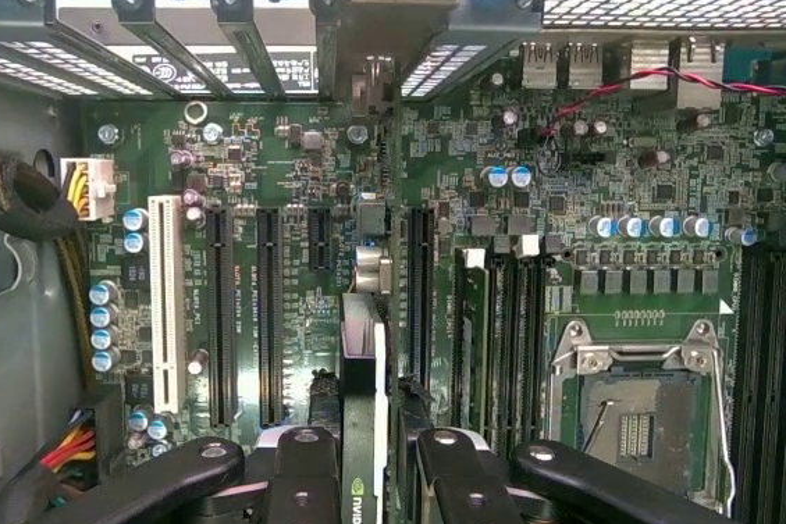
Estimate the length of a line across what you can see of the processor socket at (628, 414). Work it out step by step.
Real size: about 7.7 cm
Endpoints: (547, 414), (721, 414)
Apparent size = 721 - 547 = 174 px
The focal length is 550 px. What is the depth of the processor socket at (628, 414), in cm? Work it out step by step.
Depth = focal length * real size / apparent size = 550 * 7.7 / 174 = 24.3 cm
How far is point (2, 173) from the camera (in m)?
0.161
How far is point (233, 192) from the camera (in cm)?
22.4
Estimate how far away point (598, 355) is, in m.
0.230
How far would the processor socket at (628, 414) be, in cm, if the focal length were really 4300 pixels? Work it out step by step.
Depth = focal length * real size / apparent size = 4300 * 7.7 / 174 = 190.3 cm
